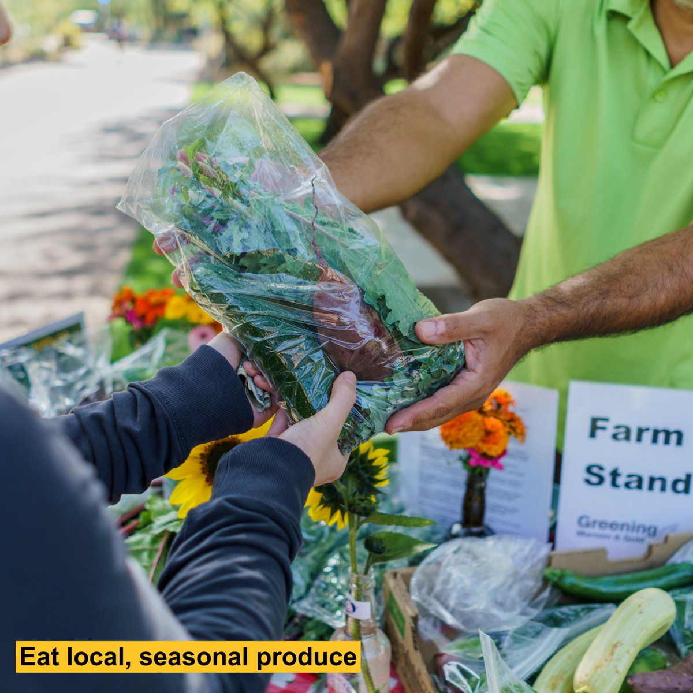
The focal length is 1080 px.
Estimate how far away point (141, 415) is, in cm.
122.1
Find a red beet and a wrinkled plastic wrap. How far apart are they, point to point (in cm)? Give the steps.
Red beet: at (352, 329), depth ≈ 123.8 cm
Wrinkled plastic wrap: at (284, 259), depth ≈ 120.0 cm
Gap across the image ≈ 10.9 cm
Depth gap = 123.8 - 120.0 = 3.8 cm
Straight-line distance = sqrt(gap across the image^2 + depth gap^2) = sqrt(10.9^2 + 3.8^2) = 11.5 cm
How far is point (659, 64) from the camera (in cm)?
162.0
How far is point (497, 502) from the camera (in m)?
1.662
